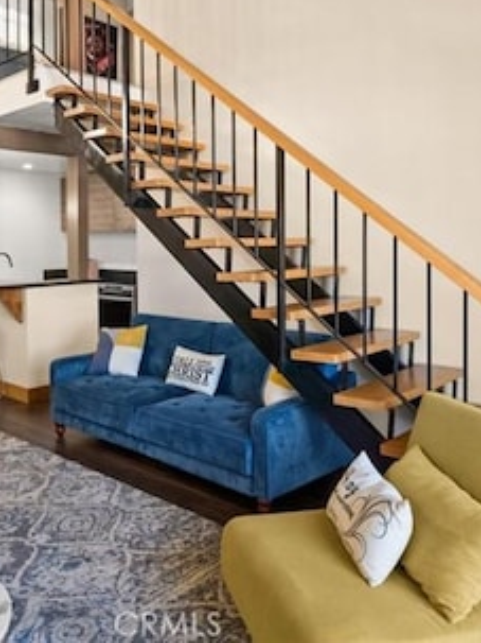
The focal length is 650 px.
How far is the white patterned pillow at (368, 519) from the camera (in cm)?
187.9
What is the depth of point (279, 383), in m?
3.430
